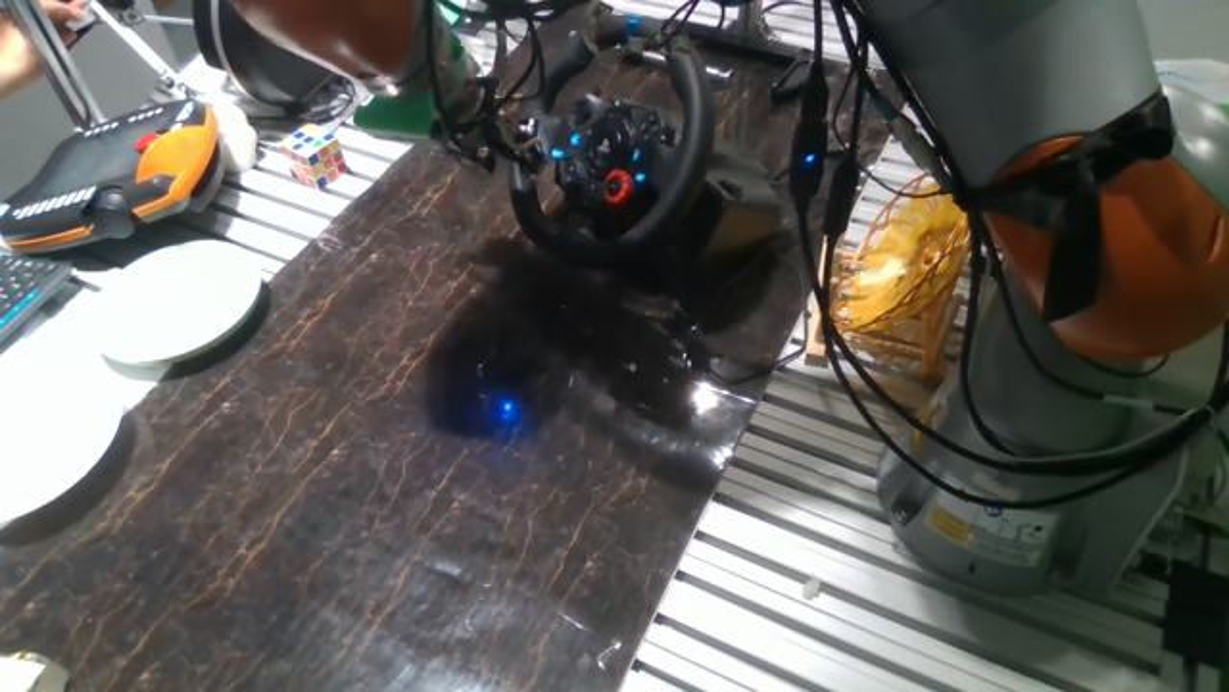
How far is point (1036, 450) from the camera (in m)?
0.65
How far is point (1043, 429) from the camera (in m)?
0.65
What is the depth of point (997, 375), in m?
0.67
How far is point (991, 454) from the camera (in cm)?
67.1
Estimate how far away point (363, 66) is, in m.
0.70
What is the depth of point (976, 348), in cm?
68.7
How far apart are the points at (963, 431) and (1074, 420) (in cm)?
7.8
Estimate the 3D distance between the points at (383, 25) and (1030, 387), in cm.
55.6
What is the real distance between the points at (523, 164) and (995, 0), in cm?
59.5
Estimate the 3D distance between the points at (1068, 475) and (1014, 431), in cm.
4.8
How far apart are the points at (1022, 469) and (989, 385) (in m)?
0.07
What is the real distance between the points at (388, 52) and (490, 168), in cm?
32.4
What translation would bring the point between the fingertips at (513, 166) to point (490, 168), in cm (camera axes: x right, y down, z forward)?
-2.7, 0.2, 0.3
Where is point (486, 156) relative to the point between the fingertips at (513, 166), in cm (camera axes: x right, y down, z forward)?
-3.0, -0.9, -1.0
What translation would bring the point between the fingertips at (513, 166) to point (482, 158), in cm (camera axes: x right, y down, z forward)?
-3.3, -0.5, -1.7
